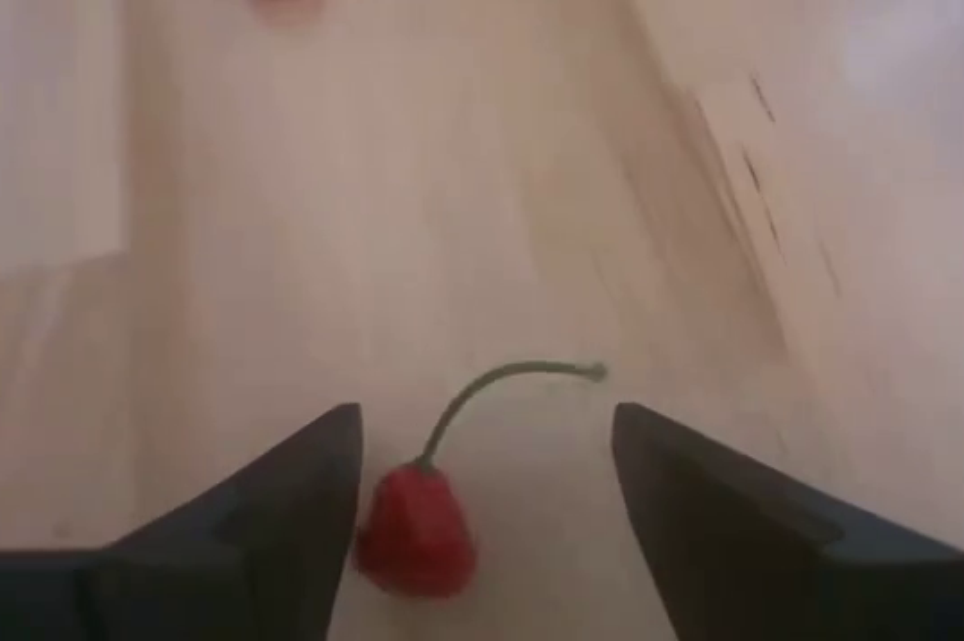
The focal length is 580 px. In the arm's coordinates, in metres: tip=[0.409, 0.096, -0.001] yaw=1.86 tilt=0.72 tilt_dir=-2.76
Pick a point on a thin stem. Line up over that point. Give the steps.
Thin stem: at (592, 371)
Where the gripper would land: (496, 428)
Error right in the image ≈ 0.020 m
Error up in the image ≈ 0.012 m
Image right, in the arm's axes = (cos(yaw), sin(yaw)) = (cos(1.86), sin(1.86)) = (-0.285, 0.958)
Image up, in the arm's axes = (-sin(yaw), cos(yaw)) = (-0.958, -0.285)
Move = error right × image right + error up × image up = 0.020 × (-0.285, 0.958) + 0.012 × (-0.958, -0.285) = (-0.017, 0.016) m
Target = tip + move = (0.409, 0.096) + (-0.017, 0.016) = (0.392, 0.112) m
Distance to move = √((-0.017)² + 0.016²) = 0.023 m
Lined up to begin with (within 0.02 m)? 0.023 ≥ 0.02, so no
